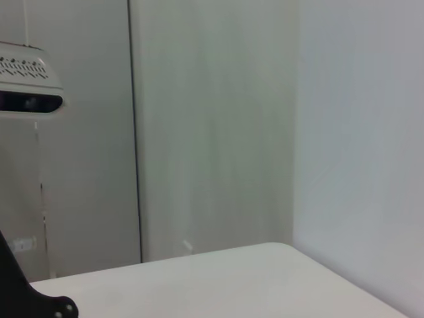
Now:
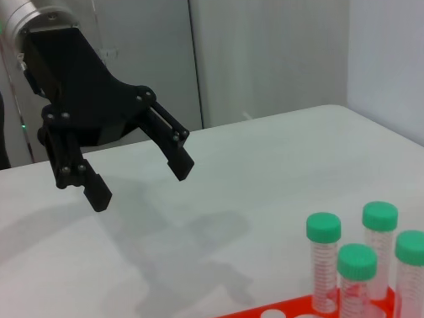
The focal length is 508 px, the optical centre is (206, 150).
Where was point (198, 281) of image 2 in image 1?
out of view
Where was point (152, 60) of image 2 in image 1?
[92, 181]
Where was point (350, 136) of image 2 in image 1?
[297, 282]
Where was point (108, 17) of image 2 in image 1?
[48, 135]
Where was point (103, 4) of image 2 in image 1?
[45, 122]
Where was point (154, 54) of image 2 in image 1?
[94, 174]
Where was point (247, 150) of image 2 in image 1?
[178, 295]
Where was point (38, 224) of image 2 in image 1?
out of view
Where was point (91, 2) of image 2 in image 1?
[32, 120]
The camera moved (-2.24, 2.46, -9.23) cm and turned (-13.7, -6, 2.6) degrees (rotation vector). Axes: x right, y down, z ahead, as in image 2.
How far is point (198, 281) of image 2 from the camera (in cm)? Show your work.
Same point in image 1: out of view, so can't triangulate
Estimated depth ≈ 47.1 cm
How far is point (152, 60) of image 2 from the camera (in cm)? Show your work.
Same point in image 1: (92, 181)
Lens distortion: small
With the camera's turn undone = (92, 181) rotated by (13.7, 6, -2.6) degrees = (145, 63)
Shift in x = 145 - 152 = -7 px, too small to triangulate
Estimated depth ≈ 236.4 cm
